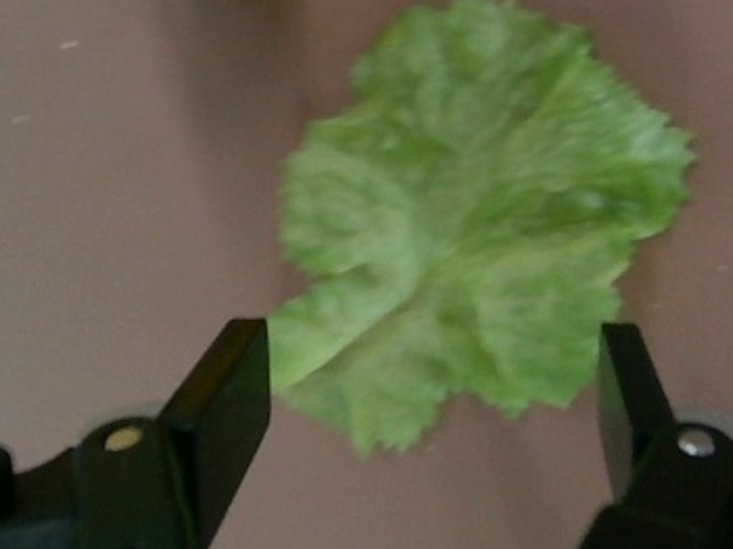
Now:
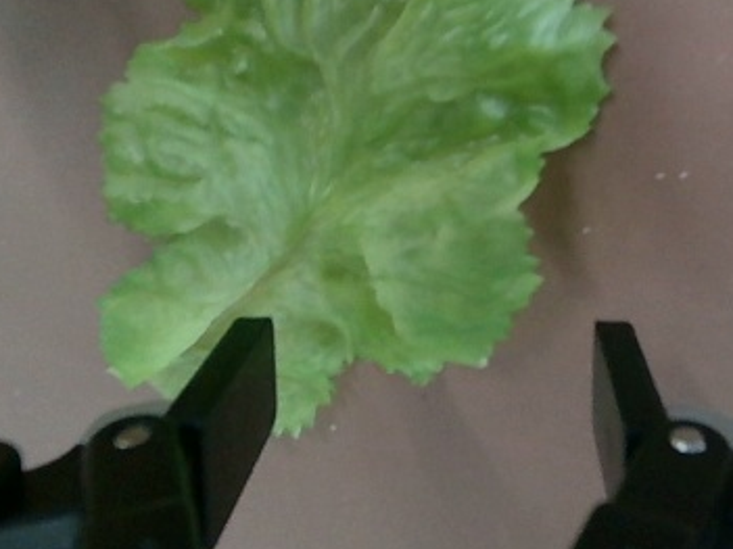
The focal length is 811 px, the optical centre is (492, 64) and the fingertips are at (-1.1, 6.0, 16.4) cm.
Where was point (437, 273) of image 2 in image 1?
[540, 328]
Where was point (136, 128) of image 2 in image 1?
[308, 188]
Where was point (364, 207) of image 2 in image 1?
[482, 269]
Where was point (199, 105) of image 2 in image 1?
[358, 174]
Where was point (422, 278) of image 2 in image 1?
[527, 331]
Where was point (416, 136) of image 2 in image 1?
[528, 216]
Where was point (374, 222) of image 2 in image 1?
[490, 281]
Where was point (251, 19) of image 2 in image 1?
[402, 109]
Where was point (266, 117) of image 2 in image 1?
[405, 188]
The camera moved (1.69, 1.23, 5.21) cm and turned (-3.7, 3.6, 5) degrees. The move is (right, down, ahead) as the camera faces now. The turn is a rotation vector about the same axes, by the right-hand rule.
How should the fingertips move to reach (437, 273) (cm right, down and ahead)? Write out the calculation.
Match in image 1: (540, 328)
Lens distortion: small
With the camera's turn undone = (540, 328) rotated by (3.7, -3.6, -5) degrees = (509, 268)
Shift in x = 509 - 437 = 72 px
Pixels from centre = 509 - 492 = 17 px
Depth = (focal length × move right - pixels from centre × move ahead) / shift = (811 × 1.69 - 17 × 5.21) / 72 = (1370.59 - 88.57) / 72 = 1282.02 / 72 = 17.8 cm
Right of the camera = (x - centre x) × depth / focal length = (437 - 492) × 17.8 / 811 = -1.2 cm
Down from the camera = (y - centre y) × depth / focal length = (273 - 64) × 17.8 / 811 = 4.6 cm
Offset = (right, down, depth) - fingertips = (-1.2, 4.6, 17.8) - (-1.1, 6.0, 16.4) = (-0.1, -1.4, 1.4) cm
Would closing now pinch that exact spot? no
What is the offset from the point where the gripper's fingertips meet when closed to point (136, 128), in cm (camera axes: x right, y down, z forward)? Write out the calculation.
Match in image 1: (308, 188)
Lens distortion: small
With the camera's turn undone = (308, 188) rotated by (3.7, -3.6, -5) degrees = (265, 154)
Shift in x = 265 - 136 = 129 px
Pixels from centre = 265 - 492 = -227 px
Depth = (focal length × move right - pixels from centre × move ahead) / shift = (811 × 1.69 - (-227) × 5.21) / 129 = (1370.59 - (-1182.67)) / 129 = 2553.26 / 129 = 19.8 cm
Right of the camera = (x - centre x) × depth / focal length = (136 - 492) × 19.8 / 811 = -8.7 cm
Down from the camera = (y - centre y) × depth / focal length = (128 - 64) × 19.8 / 811 = 1.6 cm
Offset = (right, down, depth) - fingertips = (-8.7, 1.6, 19.8) - (-1.1, 6.0, 16.4) = (-7.6, -4.4, 3.4) cm
Would closing now pinch that exact spot? no
